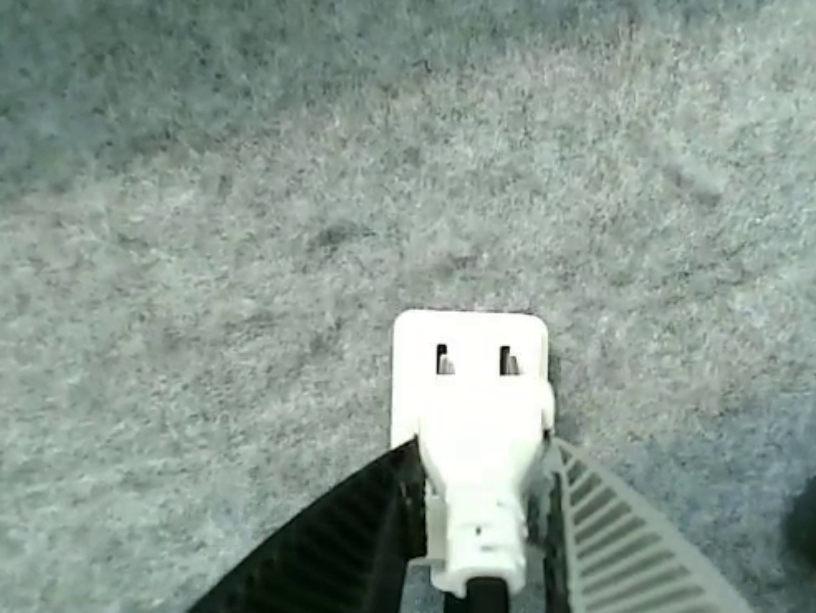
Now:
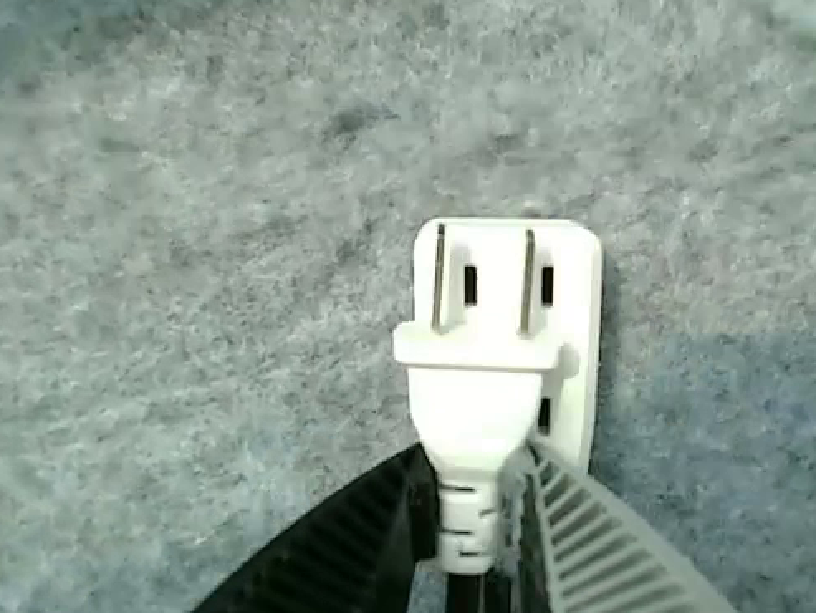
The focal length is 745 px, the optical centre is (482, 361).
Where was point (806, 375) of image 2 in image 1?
[699, 471]
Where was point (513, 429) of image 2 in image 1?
moved
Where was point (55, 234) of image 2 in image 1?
[60, 314]
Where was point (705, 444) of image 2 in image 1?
hidden
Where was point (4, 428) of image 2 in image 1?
out of view
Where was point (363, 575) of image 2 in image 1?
on the gripper
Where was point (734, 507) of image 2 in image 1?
hidden
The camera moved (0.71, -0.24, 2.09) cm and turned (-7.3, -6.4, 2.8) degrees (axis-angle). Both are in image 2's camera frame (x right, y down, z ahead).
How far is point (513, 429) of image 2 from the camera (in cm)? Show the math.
Same point in image 1: it moved, so can't triangulate
Estimated depth ≈ 12.3 cm
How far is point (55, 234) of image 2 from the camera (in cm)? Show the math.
Same point in image 1: (60, 314)
Lens distortion: small
Without the rotation = (60, 314) rotated by (7.3, 6.4, -2.8) degrees = (155, 241)
Shift in x = 155 - 55 = 100 px
Pixels from centre = 155 - 482 = -327 px
Depth = (focal length * move right - pixels from centre * move ahead) / shift = (745 * 0.71 - (-327) * 2.09) / 100 = (528.95 - (-683.43)) / 100 = 1212.38 / 100 = 12.1 cm
